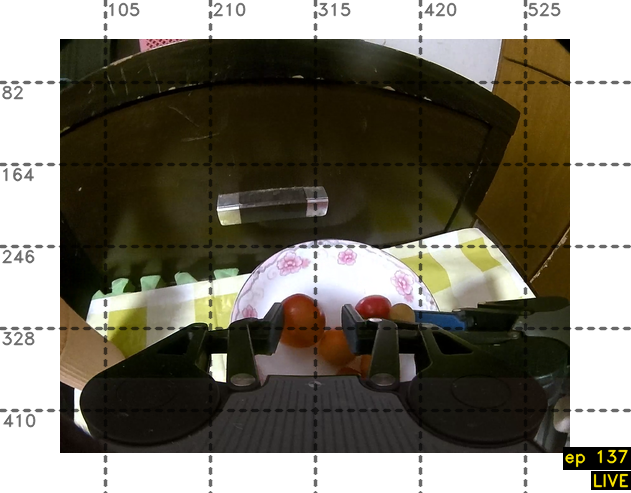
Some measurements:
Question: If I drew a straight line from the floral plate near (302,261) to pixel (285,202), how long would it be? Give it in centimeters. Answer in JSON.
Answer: {"result_cm": 7.1}

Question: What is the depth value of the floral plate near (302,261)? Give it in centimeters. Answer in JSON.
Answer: {"result_cm": 23.6}

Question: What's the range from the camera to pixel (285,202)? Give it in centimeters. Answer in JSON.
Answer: {"result_cm": 18.7}

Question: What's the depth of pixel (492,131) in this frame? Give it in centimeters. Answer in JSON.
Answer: {"result_cm": 18.3}

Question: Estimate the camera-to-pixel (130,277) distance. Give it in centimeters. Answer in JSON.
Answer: {"result_cm": 21.9}

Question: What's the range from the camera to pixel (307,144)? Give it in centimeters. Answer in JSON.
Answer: {"result_cm": 17.2}

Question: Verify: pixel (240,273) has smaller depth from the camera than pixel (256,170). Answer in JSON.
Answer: {"result": false}

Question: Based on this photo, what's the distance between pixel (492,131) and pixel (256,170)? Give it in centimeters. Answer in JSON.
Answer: {"result_cm": 25.6}

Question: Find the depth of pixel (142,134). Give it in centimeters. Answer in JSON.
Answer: {"result_cm": 12.5}

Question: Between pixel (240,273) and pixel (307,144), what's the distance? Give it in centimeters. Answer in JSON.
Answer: {"result_cm": 16.0}

